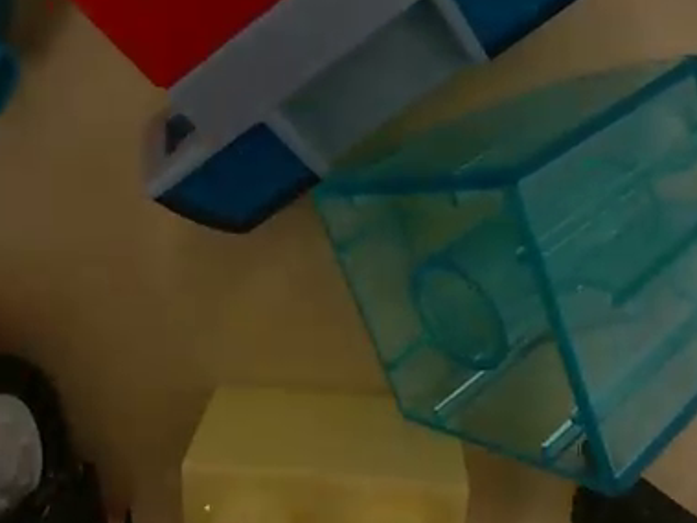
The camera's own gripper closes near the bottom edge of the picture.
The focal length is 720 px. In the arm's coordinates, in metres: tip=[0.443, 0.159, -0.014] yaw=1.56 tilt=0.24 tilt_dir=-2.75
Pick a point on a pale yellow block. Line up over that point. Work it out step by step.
Pale yellow block: pixel (324, 505)
Going straight down, the gripper lands at: (333, 501)
Offset right in the image ≈ 0.000 m
Offset up in the image ≈ 0.009 m
Image right, in the arm's axes = (cos(yaw), sin(yaw)) = (cos(1.56), sin(1.56)) = (0.011, 1.000)
Image up, in the arm's axes = (-sin(yaw), cos(yaw)) = (-1.000, 0.011)
Move = offset right × image right + offset up × image up = 0.000 × (0.011, 1.000) + 0.009 × (-1.000, 0.011) = (-0.009, 0.000) m
New position = tip + move = (0.443, 0.159) + (-0.009, 0.000) = (0.434, 0.159) m
Distance to move = √((-0.009)² + 0.000²) = 0.009 m
Lined up before moving (within 0.02 m)? 0.009 < 0.02, so yes
